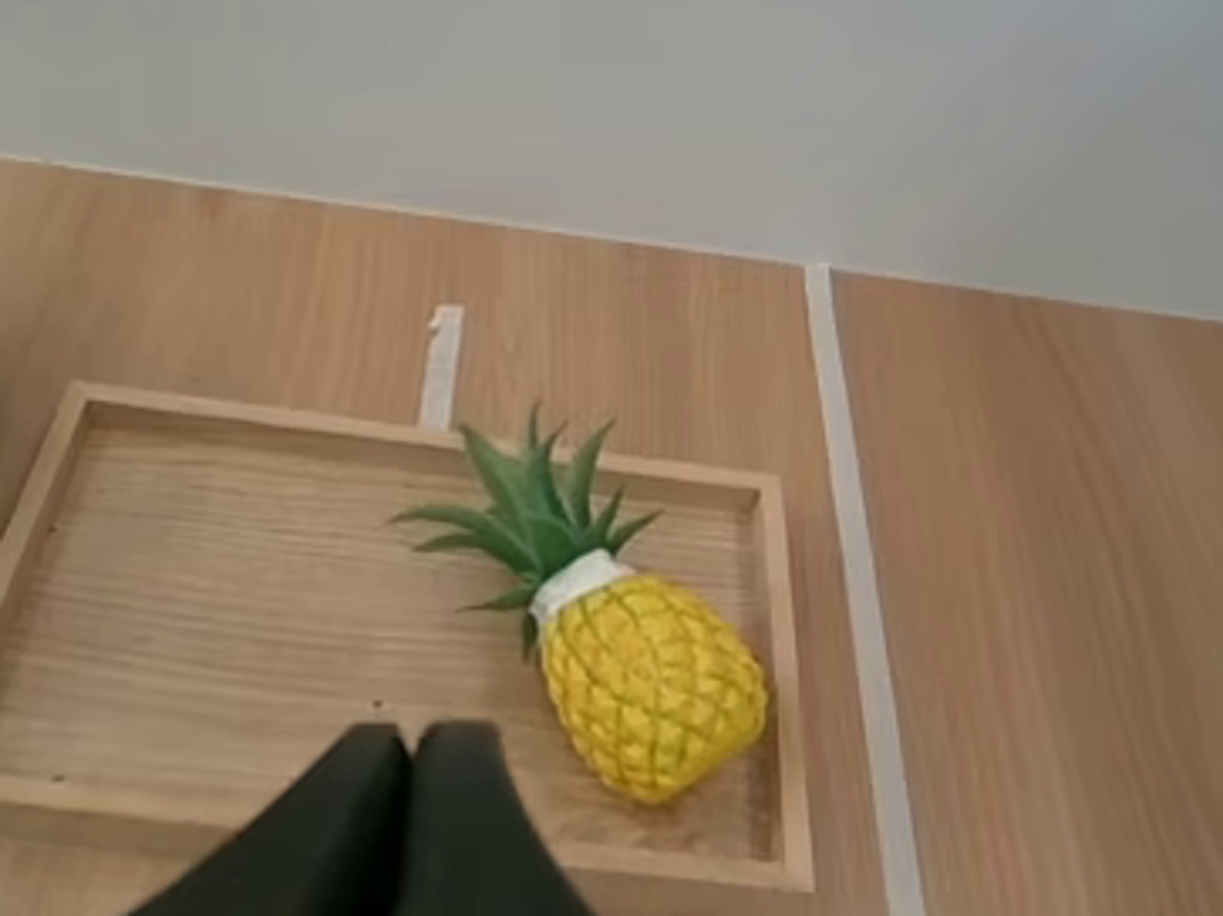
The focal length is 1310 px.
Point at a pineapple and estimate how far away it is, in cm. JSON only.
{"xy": [651, 681], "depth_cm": 37.1}
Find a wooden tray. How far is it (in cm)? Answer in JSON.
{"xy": [203, 601], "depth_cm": 43.1}
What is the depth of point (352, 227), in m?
0.580
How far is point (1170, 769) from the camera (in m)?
0.449
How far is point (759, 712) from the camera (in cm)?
38.1
